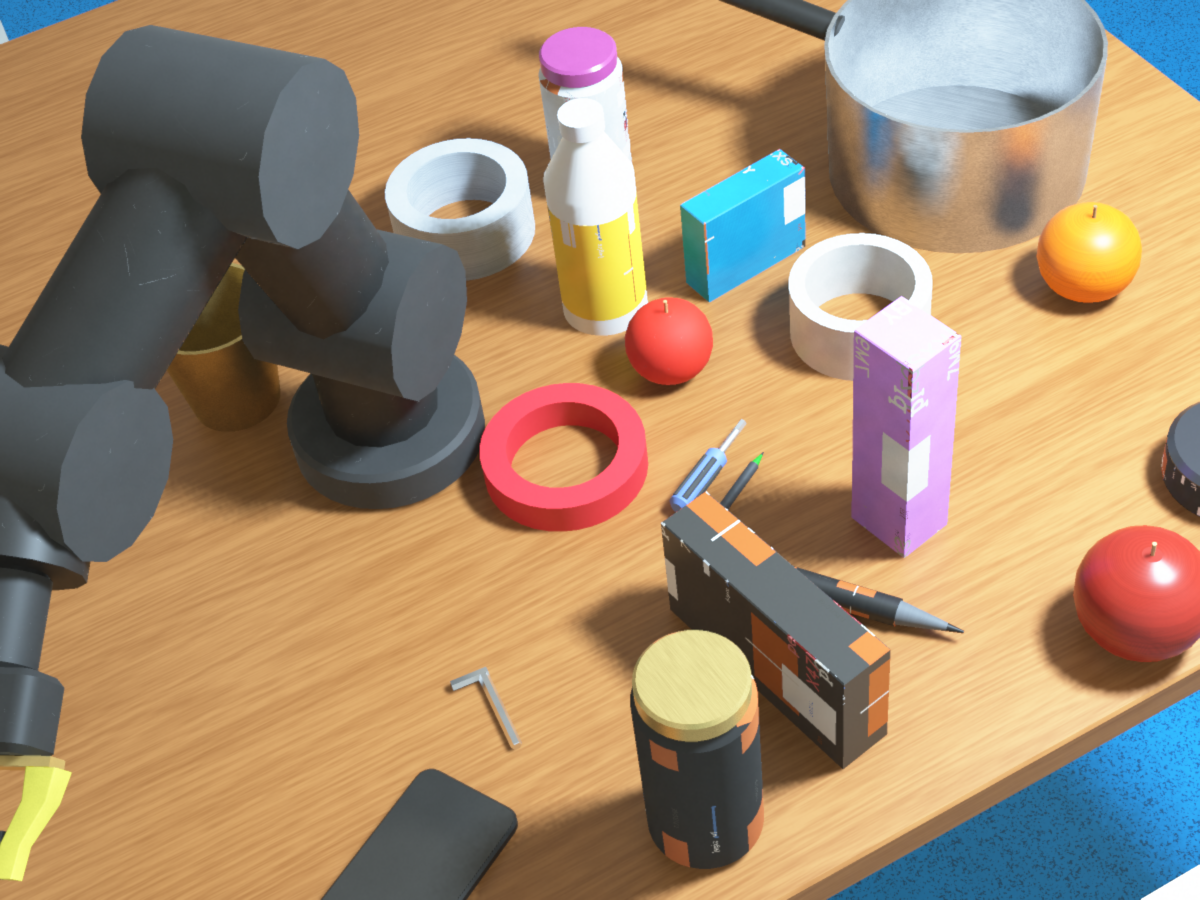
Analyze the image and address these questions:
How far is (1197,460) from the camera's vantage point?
3.789ft

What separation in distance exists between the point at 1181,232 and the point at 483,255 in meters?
0.509

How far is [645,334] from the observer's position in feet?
4.108

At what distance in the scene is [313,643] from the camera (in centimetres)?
117.0

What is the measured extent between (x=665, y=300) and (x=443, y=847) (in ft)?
1.326

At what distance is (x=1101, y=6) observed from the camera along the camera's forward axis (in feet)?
9.806

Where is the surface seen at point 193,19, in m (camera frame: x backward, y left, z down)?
(-1.634, 0.360, -0.381)

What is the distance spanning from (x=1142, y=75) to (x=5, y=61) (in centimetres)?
96.6

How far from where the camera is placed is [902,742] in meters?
1.082

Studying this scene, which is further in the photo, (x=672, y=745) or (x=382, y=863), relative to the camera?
(x=382, y=863)

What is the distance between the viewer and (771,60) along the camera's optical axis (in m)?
1.518

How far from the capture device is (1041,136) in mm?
1273

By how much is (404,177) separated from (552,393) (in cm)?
24.0

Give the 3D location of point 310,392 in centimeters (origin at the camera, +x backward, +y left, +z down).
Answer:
(-126.8, 19.9, -4.0)

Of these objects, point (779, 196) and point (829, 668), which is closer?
point (829, 668)

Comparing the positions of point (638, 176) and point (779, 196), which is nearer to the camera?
point (779, 196)

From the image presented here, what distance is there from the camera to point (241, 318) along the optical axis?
45.69 inches
